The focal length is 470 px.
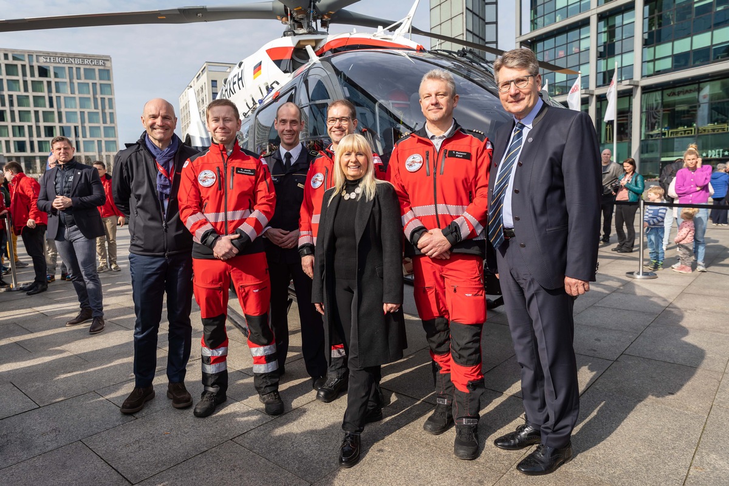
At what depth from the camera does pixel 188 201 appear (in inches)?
118

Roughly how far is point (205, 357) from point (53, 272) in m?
6.48

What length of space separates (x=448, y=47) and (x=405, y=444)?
3814cm

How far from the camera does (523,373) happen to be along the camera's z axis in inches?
99.2

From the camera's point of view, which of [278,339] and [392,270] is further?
[278,339]

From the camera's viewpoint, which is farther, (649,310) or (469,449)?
(649,310)

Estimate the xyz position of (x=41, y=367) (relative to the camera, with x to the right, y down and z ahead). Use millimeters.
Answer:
(-2683, 1038, 3924)

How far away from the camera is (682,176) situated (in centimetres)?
768

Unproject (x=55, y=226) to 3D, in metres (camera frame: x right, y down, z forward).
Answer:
(-3.50, -0.18, 5.34)

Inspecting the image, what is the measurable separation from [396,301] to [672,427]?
5.62 ft

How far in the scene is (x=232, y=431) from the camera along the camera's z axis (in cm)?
278

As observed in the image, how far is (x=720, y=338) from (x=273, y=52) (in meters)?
6.51

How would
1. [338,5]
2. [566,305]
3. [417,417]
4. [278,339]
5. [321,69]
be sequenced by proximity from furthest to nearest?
[338,5], [321,69], [278,339], [417,417], [566,305]

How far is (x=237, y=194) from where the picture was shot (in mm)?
3041

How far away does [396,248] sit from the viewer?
2.56 metres

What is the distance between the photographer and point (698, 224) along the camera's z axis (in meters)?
6.94

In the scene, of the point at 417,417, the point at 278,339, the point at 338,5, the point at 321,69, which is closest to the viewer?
the point at 417,417

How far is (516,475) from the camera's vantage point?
2287mm

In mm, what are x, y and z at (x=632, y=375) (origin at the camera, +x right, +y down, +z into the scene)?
(1918, 945, 3377)

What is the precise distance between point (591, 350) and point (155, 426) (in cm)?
333

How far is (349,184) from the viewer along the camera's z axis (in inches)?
106

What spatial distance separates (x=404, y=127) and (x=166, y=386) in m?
2.68

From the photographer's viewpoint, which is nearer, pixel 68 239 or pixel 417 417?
pixel 417 417
